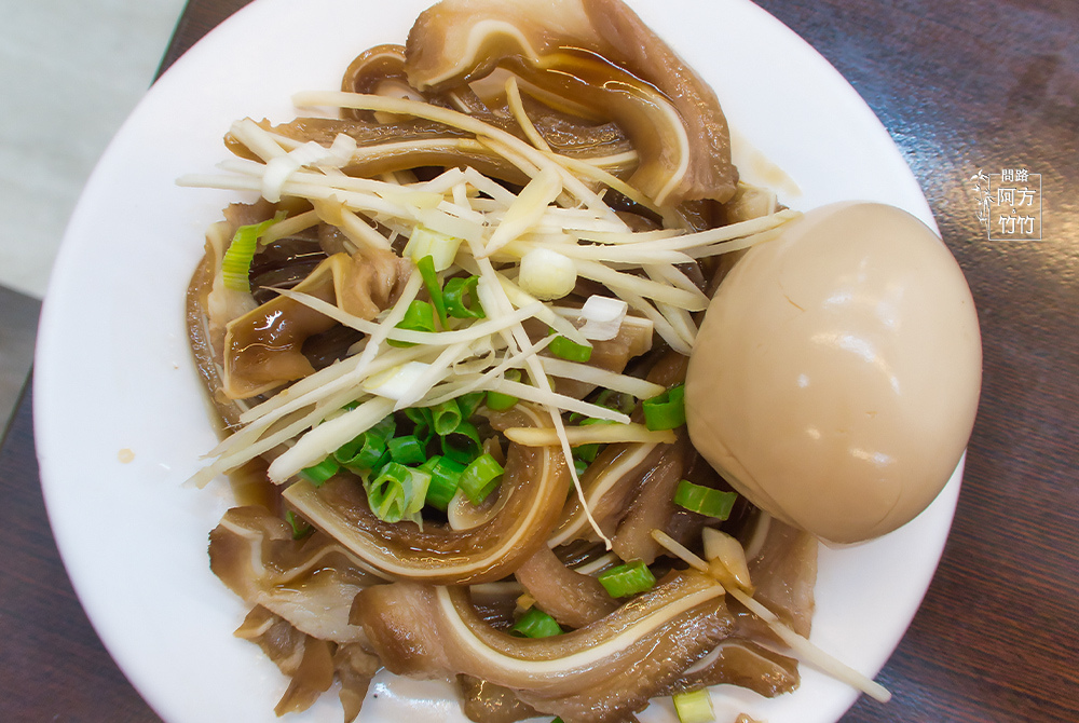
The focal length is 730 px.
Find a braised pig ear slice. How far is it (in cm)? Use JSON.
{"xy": [444, 543], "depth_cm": 12.8}
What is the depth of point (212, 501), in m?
0.135
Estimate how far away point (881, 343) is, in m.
0.106
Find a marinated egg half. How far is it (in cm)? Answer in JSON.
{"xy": [837, 371], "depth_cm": 10.7}
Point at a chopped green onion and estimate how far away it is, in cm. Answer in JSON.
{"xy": [244, 254], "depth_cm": 12.8}
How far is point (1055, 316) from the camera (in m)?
0.177
